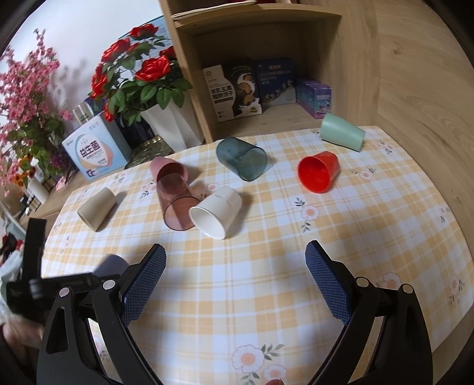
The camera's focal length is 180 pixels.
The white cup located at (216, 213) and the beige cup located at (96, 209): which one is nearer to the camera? The white cup.
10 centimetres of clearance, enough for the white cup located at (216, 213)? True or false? True.
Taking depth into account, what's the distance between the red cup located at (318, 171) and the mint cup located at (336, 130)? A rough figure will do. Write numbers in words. Fourteen centimetres.
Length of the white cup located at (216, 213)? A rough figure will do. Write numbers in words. Eight centimetres.
